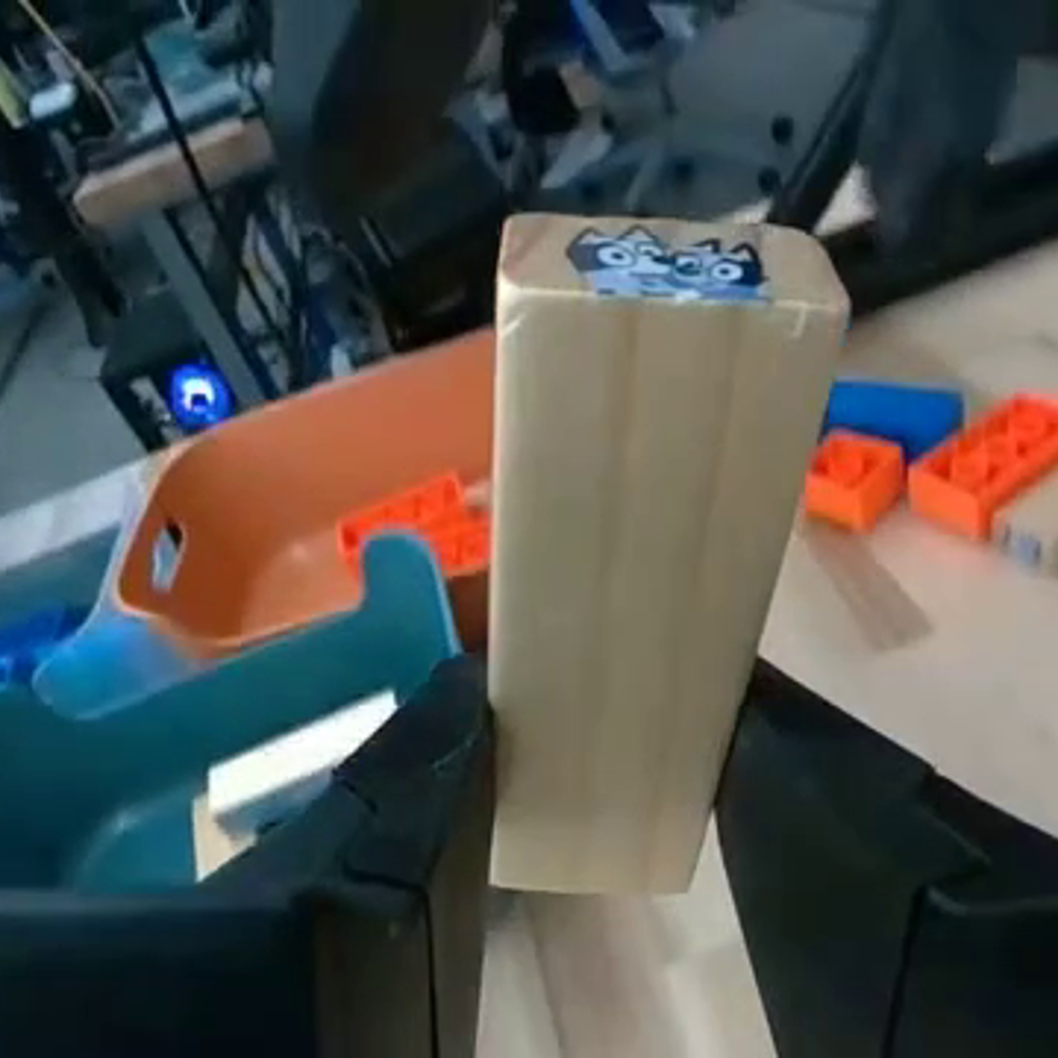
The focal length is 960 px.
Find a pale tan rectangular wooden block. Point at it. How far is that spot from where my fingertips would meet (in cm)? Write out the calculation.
Where the fingertips would meet: at (597, 705), depth ≈ 11.0 cm
Pale tan rectangular wooden block: at (665, 362), depth ≈ 6.6 cm
Ahead = object depth − fingertip depth = 6.6 − 11.0 = -4.4 cm
Right of the fingertips ≈ 0.1 cm
Down from the fingertips ≈ -3.1 cm
Distance = √(ahead² + right² + down²) = √((-4.4)² + 0.1² + (-3.1)²) = 5.4 cm
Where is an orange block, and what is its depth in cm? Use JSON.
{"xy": [1012, 445], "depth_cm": 37.2}
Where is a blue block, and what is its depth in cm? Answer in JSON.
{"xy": [900, 412], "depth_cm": 40.1}
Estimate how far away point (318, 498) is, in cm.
50.4
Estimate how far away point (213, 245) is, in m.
2.06
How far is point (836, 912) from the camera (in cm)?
6.9
